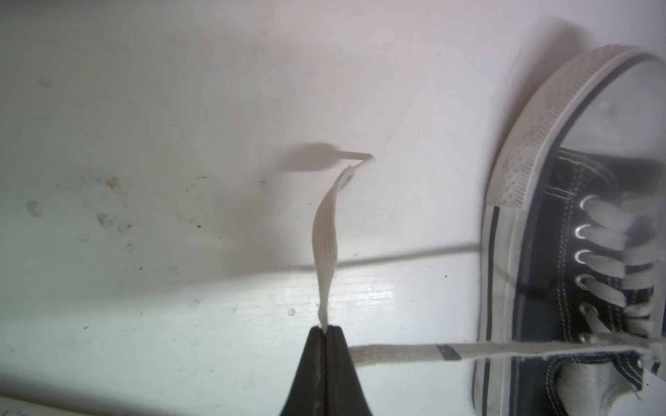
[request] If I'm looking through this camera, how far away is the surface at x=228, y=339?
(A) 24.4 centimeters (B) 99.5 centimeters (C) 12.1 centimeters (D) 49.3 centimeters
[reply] (C) 12.1 centimeters
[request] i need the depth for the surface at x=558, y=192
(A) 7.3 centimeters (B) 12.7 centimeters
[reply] (B) 12.7 centimeters
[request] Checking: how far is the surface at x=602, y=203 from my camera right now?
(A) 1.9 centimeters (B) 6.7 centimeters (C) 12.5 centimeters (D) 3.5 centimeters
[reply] (C) 12.5 centimeters
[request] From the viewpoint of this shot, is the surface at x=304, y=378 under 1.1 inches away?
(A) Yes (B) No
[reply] (B) No
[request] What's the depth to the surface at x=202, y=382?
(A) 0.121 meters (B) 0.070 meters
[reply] (A) 0.121 meters
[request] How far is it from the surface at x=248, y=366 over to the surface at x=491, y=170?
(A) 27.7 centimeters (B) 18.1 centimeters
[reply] (B) 18.1 centimeters
